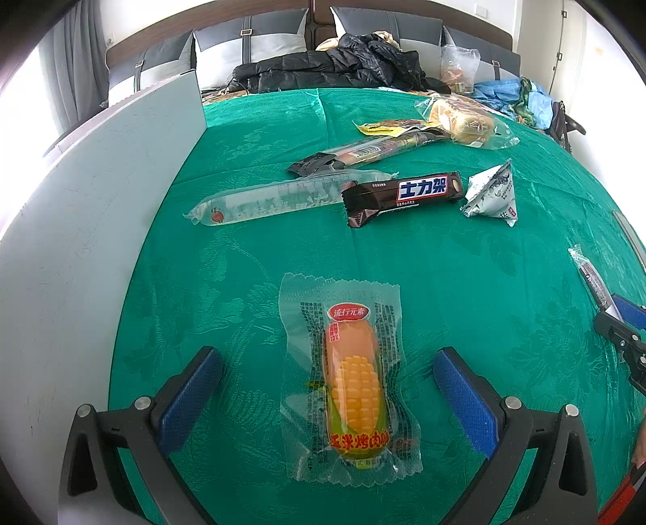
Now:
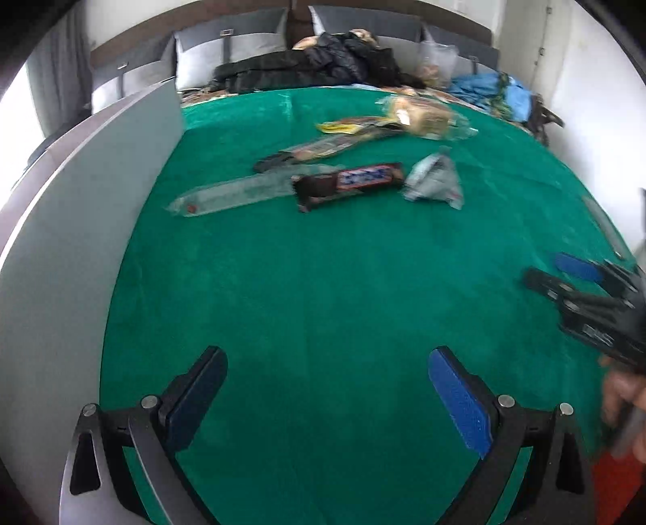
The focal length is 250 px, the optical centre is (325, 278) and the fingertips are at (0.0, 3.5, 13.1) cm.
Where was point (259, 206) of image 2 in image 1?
[299, 216]
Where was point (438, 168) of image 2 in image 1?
[500, 182]
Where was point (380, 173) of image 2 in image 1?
[440, 184]
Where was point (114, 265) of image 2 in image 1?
[122, 280]
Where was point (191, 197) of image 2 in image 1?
[216, 202]
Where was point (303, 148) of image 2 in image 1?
[347, 150]
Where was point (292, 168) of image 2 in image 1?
[338, 173]
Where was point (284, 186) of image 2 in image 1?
[330, 194]
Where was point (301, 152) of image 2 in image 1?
[346, 154]
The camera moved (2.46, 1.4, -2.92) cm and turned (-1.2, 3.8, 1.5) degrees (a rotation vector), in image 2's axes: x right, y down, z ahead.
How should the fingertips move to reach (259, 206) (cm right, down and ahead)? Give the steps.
Match in image 1: (299, 216)
Lens distortion: too large to triangulate
Depth ≈ 19.9 cm
Right of the camera ≈ -5.6 cm
Down from the camera ≈ -6.1 cm
Offset = (right, down, depth) - fingertips = (-5.6, -6.1, 19.9) - (0.0, 3.5, 13.1) = (-5.6, -9.6, 6.8) cm
Between the fingers? no
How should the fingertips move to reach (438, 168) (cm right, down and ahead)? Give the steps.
Match in image 1: (500, 182)
Lens distortion: too large to triangulate
Depth ≈ 18.4 cm
Right of the camera ≈ 9.7 cm
Down from the camera ≈ -9.5 cm
Offset = (right, down, depth) - fingertips = (9.7, -9.5, 18.4) - (0.0, 3.5, 13.1) = (9.7, -13.0, 5.3) cm
Between the fingers? no
